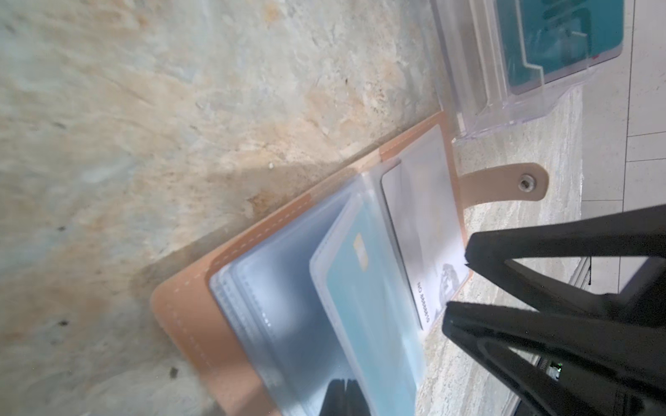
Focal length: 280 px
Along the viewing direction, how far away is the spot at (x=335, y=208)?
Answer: 11.1 cm
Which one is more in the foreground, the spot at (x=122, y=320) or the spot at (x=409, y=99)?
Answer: The spot at (x=122, y=320)
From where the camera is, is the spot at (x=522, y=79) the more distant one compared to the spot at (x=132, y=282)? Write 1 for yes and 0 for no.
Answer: 1
